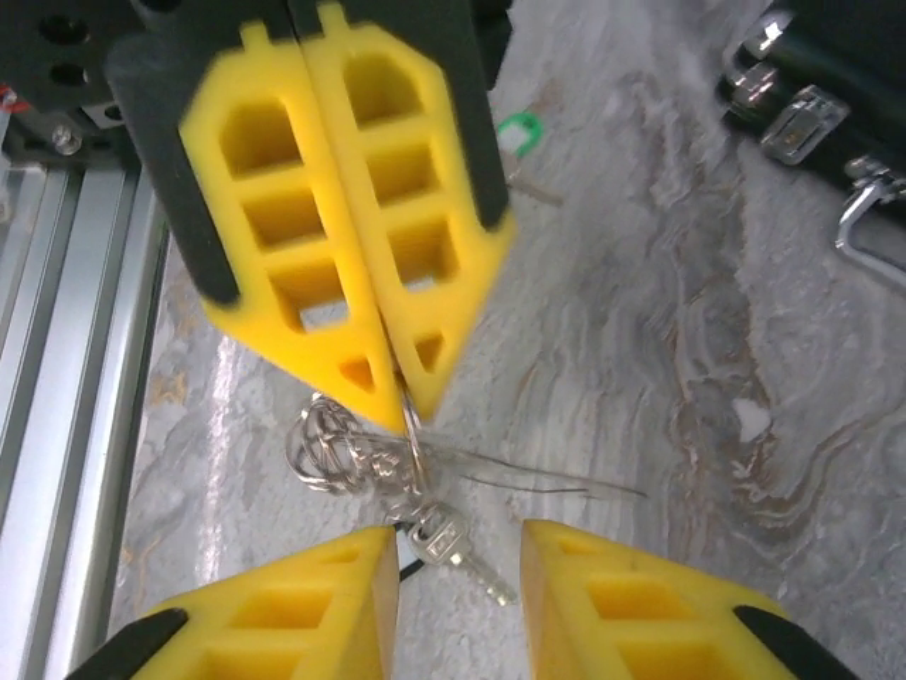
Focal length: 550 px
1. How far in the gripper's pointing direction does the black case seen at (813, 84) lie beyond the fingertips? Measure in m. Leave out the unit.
0.241
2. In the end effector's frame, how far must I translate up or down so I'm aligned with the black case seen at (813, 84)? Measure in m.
up by 0.071
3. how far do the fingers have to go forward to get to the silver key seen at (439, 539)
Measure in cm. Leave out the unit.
11.2
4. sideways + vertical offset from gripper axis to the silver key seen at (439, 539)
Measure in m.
left by 0.007 and down by 0.110
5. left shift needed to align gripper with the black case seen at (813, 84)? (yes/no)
no
